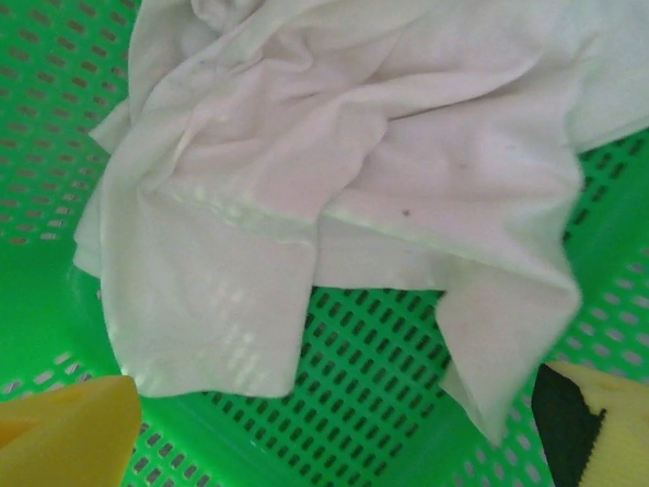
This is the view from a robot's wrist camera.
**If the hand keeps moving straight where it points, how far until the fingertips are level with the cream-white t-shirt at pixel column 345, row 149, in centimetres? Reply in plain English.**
Ignoring sideways offset, the cream-white t-shirt at pixel column 345, row 149 is ahead of the fingertips along the approach axis by 7.3 centimetres.

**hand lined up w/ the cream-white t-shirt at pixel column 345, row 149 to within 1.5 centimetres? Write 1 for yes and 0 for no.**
0

